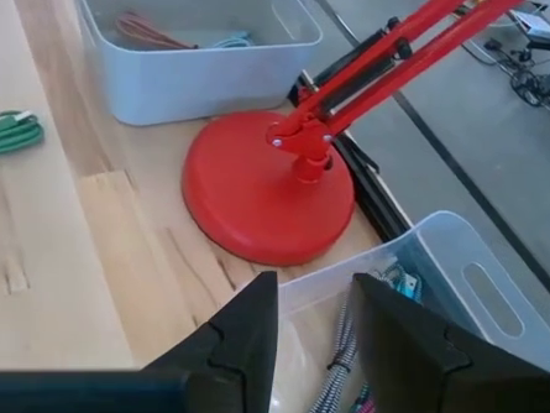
If we only count the gripper's forward direction, how far is the white bin at pixel <162, 85> from the fingertips?
1: 12.4 cm
2: 46.3 cm
3: 89.6 cm
4: 23.9 cm
Answer:
4: 23.9 cm
Which side would I find the white bin at pixel <162, 85> on relative to my fingers, left or right?
1: right
2: left
Answer:
2: left
by how far is the white bin at pixel <162, 85> above or below the gripper axis in the wrist cam image
1: down 4.3 cm
2: up 4.3 cm
Answer:
2: up 4.3 cm
